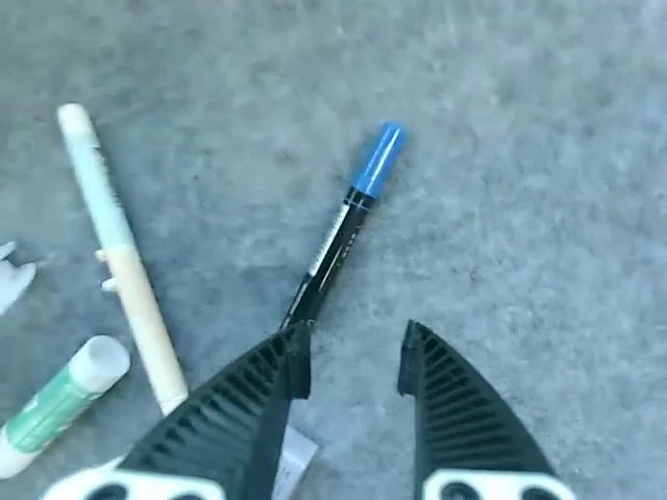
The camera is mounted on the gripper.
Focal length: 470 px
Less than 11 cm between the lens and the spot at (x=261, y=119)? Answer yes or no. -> No.
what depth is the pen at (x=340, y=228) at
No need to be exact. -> Around 17 cm.
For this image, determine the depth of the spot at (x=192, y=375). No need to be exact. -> Around 20 cm.
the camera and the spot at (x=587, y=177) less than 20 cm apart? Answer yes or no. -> Yes.
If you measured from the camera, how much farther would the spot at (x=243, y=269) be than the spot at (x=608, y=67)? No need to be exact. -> Around 4 cm.
